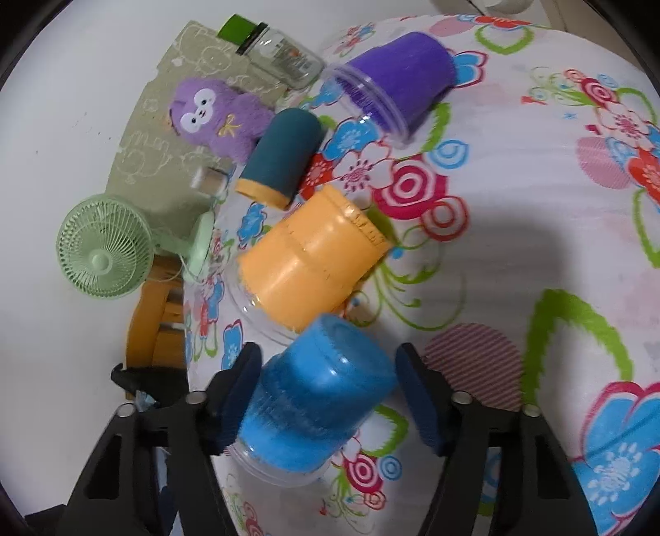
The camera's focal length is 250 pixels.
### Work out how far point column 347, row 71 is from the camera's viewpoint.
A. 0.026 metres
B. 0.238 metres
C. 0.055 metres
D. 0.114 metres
D.

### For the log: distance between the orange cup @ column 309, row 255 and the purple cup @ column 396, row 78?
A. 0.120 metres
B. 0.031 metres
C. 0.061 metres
A.

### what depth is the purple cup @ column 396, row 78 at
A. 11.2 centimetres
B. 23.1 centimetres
A.

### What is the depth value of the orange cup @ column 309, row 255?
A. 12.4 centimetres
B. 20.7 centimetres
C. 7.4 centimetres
A.

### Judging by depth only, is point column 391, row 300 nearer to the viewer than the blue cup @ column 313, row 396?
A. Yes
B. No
B.

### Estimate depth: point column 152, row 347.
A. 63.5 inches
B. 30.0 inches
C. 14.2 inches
B.

